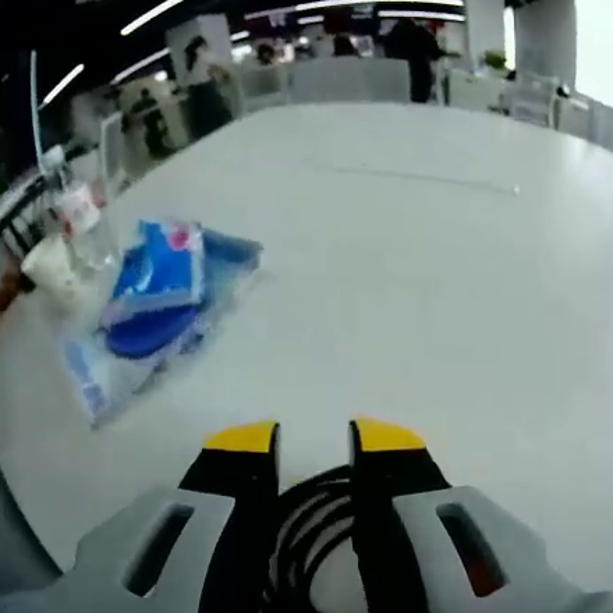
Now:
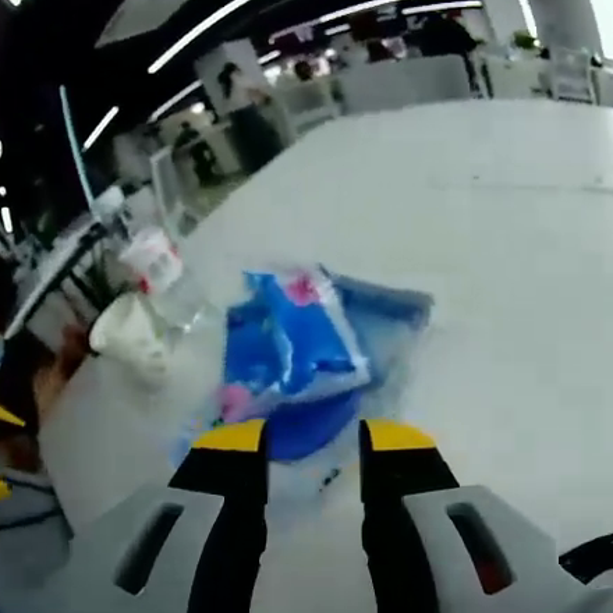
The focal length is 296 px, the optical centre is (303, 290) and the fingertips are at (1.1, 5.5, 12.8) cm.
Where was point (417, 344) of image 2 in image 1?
[244, 282]
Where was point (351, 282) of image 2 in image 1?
[214, 233]
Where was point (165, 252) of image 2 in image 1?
[87, 201]
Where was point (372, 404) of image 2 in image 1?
[200, 322]
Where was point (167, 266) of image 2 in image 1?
[88, 213]
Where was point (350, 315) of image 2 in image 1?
[207, 259]
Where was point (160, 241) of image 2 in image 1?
[85, 192]
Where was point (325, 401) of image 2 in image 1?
[163, 312]
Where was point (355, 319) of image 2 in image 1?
[209, 262]
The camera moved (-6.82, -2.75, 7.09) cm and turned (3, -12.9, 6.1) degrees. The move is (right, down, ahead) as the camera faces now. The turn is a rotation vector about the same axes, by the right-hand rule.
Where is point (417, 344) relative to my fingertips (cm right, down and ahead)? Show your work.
In image 1: (244, 282)
Lens distortion: too large to triangulate
Depth by eye ≈ 17.6 cm
Right of the camera ≈ 7.2 cm
Down from the camera ≈ 3.5 cm
Offset = (right, down, depth) − fingertips = (7.2, 3.5, 17.6) − (1.1, 5.5, 12.8) = (6.1, -2.0, 4.8) cm
If I closed now, would that point be between the fingertips? no
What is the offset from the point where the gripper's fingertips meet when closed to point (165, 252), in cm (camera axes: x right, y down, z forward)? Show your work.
In image 1: (87, 201)
Lens distortion: too large to triangulate
Depth by eye ≈ 26.8 cm
Right of the camera ≈ -13.6 cm
Down from the camera ≈ -3.7 cm
Offset = (right, down, depth) − fingertips = (-13.6, -3.7, 26.8) − (1.1, 5.5, 12.8) = (-14.7, -9.2, 14.0) cm
If I closed now, would that point be between the fingertips? no
